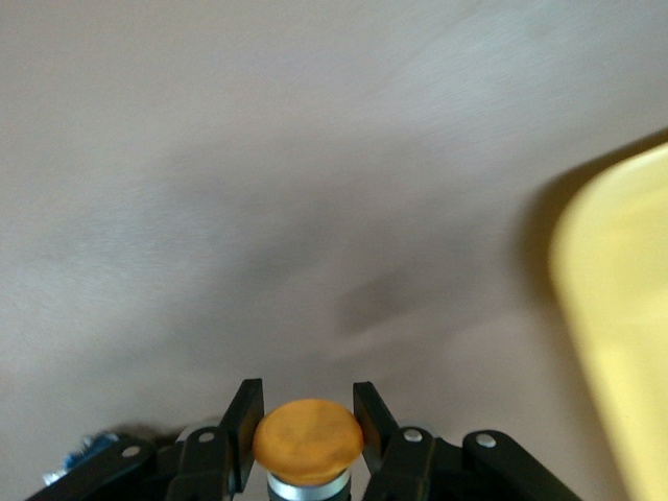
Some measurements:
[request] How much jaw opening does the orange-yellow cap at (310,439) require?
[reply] 3.2 centimetres
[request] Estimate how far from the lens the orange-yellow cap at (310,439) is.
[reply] 12.7 centimetres
